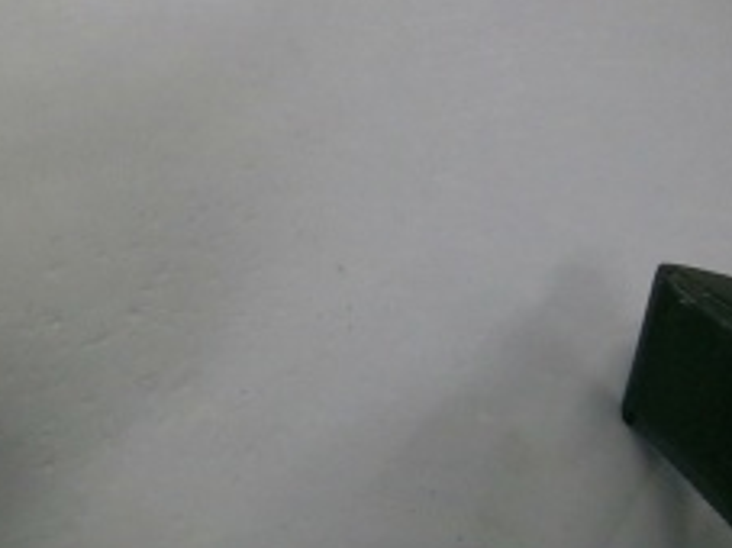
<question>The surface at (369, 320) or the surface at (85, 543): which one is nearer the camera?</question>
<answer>surface at (85, 543)</answer>
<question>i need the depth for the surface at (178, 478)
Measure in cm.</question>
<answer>8.9</answer>
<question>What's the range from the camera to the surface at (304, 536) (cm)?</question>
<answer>8.9</answer>
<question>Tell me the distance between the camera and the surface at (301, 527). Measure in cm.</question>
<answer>8.9</answer>
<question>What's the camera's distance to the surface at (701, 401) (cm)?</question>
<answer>8.0</answer>
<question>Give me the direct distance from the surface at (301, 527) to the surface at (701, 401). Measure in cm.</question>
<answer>4.8</answer>
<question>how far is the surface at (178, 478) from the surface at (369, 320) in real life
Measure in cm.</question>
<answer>3.5</answer>
